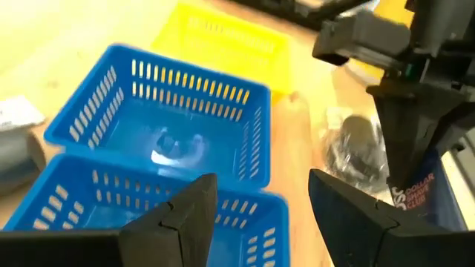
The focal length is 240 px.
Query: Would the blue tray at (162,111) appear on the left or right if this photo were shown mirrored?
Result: right
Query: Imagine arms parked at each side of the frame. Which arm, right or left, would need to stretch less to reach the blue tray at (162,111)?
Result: left
